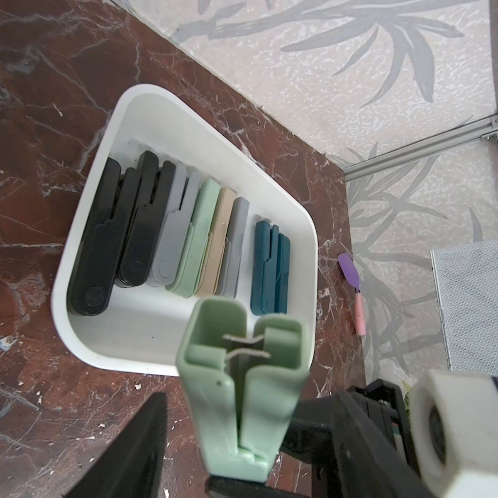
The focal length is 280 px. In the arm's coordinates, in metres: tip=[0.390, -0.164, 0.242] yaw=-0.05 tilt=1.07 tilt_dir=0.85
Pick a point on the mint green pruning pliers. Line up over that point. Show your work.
Mint green pruning pliers: pixel (240, 389)
Where the gripper would land: (248, 405)
Gap right in the image ≈ -0.008 m
Gap up in the image ≈ 0.007 m
Image right, in the arm's axes = (cos(yaw), sin(yaw)) = (cos(-0.05), sin(-0.05)) = (0.999, -0.050)
Image up, in the arm's axes = (-sin(yaw), cos(yaw)) = (0.050, 0.999)
Move = gap right × image right + gap up × image up = -0.008 × (0.999, -0.050) + 0.007 × (0.050, 0.999) = (-0.008, 0.007) m
Target = tip + move = (0.390, -0.164) + (-0.008, 0.007) = (0.382, -0.157) m
Length of the move = √((-0.008)² + 0.007²) = 0.011 m
Lined up already (within 0.02 m)? 0.011 < 0.02, so yes
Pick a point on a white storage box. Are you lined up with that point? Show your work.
White storage box: pixel (62, 278)
Where the gripper would land: (248, 405)
Gap right in the image ≈ -0.022 m
Gap up in the image ≈ 0.057 m
Image right, in the arm's axes = (cos(yaw), sin(yaw)) = (cos(-0.05), sin(-0.05)) = (0.999, -0.050)
Image up, in the arm's axes = (-sin(yaw), cos(yaw)) = (0.050, 0.999)
Move = gap right × image right + gap up × image up = -0.022 × (0.999, -0.050) + 0.057 × (0.050, 0.999) = (-0.019, 0.058) m
Target = tip + move = (0.390, -0.164) + (-0.019, 0.058) = (0.371, -0.106) m
Length of the move = √((-0.019)² + 0.058²) = 0.061 m
Lined up (within 0.02 m)? 0.061 ≥ 0.02, so no
